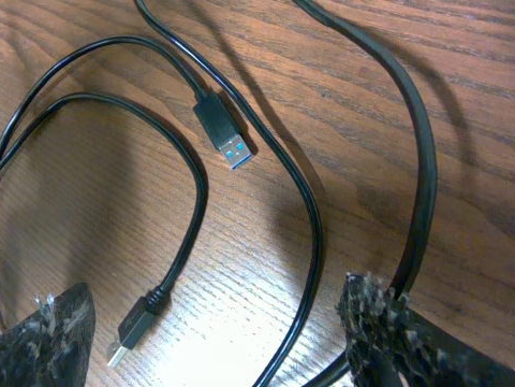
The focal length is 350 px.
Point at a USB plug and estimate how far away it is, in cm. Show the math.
Position in the image: (219, 125)
Edges: (209, 138), (235, 122)
Size in the image = sqrt((235 - 209)^2 + (138 - 122)^2) = 31 px
Physical size: about 1.5 cm
Depth = focal length * physical size / size in the image = 350 * 1.5 / 31 = 16.9 cm
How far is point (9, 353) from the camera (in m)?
0.061
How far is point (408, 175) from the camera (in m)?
0.138
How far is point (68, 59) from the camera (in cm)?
22.8
